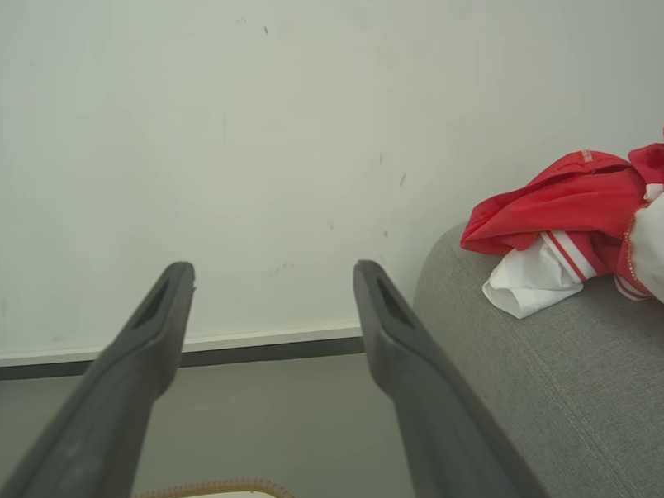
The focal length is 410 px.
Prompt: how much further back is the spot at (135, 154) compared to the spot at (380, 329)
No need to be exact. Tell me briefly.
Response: The spot at (135, 154) is 0.52 metres farther back.

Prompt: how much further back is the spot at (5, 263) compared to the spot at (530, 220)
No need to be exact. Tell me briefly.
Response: The spot at (5, 263) is 0.31 metres farther back.

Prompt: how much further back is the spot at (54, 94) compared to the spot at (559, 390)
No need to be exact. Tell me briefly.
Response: The spot at (54, 94) is 0.26 metres farther back.

